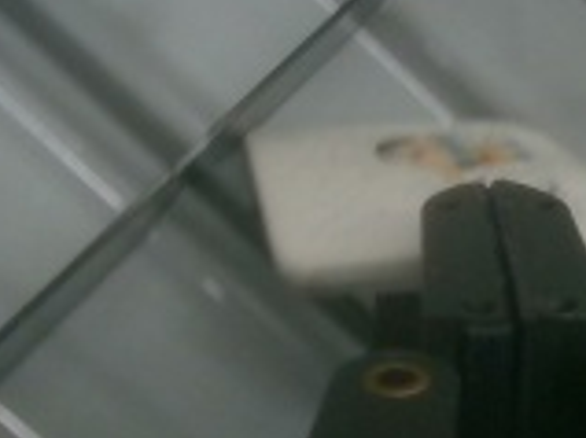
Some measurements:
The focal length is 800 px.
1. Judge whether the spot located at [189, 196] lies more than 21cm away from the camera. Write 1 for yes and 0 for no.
0
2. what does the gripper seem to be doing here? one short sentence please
it seems to be picking up or holding a pale, flat item.
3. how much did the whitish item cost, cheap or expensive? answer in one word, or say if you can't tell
unknown
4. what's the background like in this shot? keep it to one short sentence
it's a blurry grey surface crossed by darker and lighter diagonal lines.
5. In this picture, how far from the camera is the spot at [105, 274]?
Measured from the camera, the spot at [105, 274] is 14.8cm away.
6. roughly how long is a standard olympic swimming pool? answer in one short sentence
an olympic swimming pool is 50 metres long.
